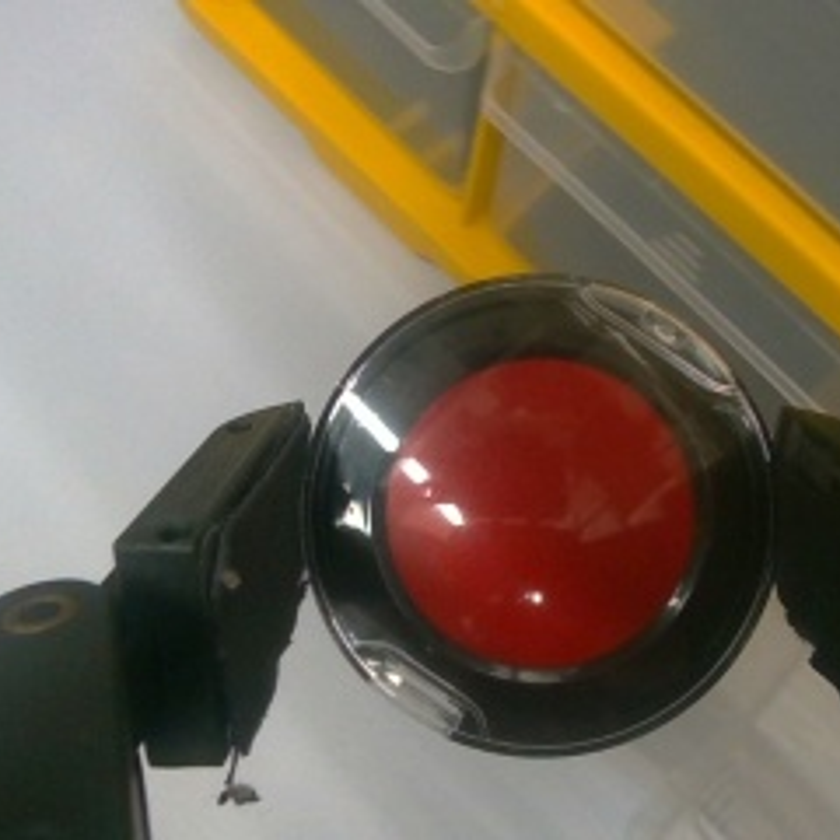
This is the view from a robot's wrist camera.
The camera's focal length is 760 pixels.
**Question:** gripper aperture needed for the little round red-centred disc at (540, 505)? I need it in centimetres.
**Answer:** 3.5 cm.

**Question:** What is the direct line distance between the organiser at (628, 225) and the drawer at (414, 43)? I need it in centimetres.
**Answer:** 6.4 cm.

